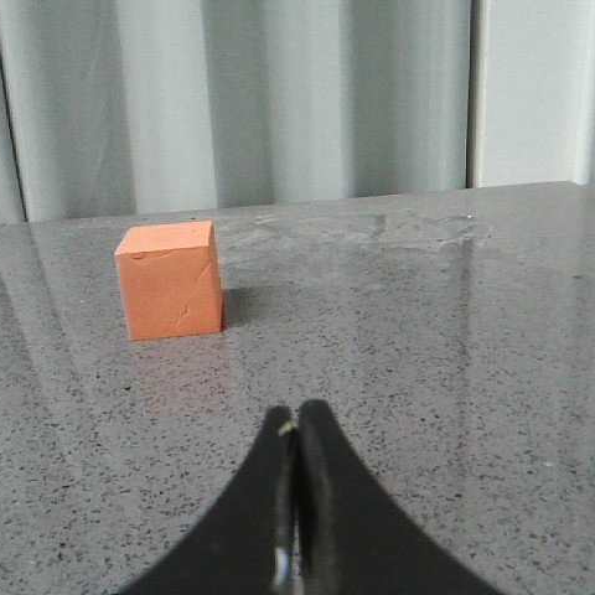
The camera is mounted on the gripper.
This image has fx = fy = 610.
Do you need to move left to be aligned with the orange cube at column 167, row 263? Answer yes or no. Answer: yes
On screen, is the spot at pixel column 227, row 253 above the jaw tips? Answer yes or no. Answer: yes
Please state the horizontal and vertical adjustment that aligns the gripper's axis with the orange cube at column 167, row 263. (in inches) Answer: left 3.4, down 2.1
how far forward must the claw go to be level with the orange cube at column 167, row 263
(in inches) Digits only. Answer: 10.7
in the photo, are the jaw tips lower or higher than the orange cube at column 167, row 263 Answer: lower
